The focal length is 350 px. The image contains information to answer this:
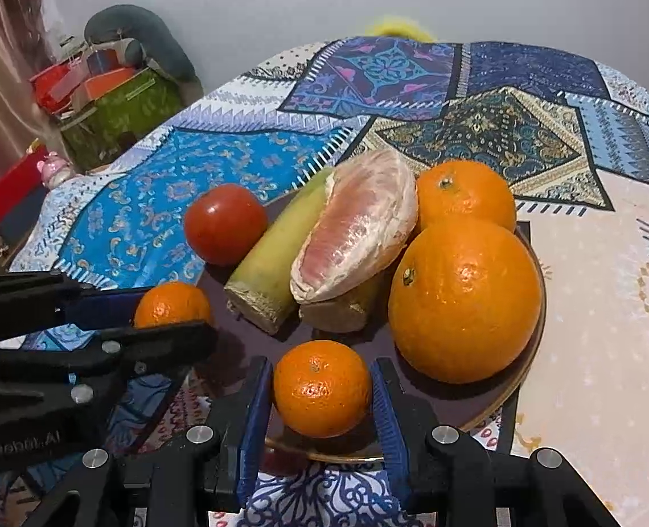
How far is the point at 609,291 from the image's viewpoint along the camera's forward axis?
6.21 inches

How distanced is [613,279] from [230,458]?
0.729 ft

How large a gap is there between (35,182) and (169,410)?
0.97m

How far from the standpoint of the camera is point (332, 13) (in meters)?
1.03

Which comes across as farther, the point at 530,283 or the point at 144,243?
the point at 144,243

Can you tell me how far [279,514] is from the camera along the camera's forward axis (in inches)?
4.76

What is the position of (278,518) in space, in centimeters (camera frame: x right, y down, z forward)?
(-1.9, 10.7, 12.0)

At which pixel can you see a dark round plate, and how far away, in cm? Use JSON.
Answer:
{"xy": [465, 402], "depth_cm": 12.9}

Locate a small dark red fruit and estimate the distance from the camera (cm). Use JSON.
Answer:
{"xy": [280, 462], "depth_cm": 13.8}

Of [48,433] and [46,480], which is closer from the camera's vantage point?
[48,433]

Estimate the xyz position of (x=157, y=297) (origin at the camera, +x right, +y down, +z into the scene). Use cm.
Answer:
(-7.3, 1.4, 14.1)

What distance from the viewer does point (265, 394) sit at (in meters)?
0.10

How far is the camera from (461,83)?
0.39 metres

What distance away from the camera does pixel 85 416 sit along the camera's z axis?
0.232ft

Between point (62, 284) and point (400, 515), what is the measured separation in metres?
0.18

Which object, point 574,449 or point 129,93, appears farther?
point 129,93

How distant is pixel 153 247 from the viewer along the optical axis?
0.26 metres

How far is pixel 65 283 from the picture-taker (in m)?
0.14

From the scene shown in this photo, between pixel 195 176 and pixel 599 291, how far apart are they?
35.0 centimetres
